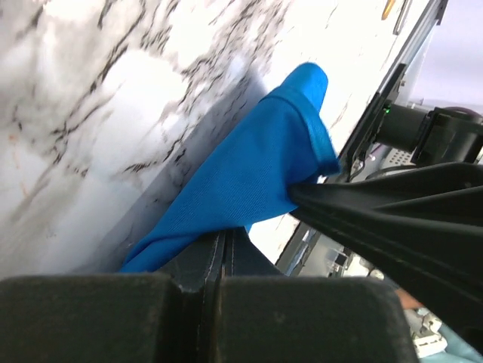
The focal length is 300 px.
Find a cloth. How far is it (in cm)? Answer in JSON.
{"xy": [279, 147], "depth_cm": 12.2}
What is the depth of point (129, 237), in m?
0.118
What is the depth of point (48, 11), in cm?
6.6
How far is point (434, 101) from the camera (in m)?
0.694
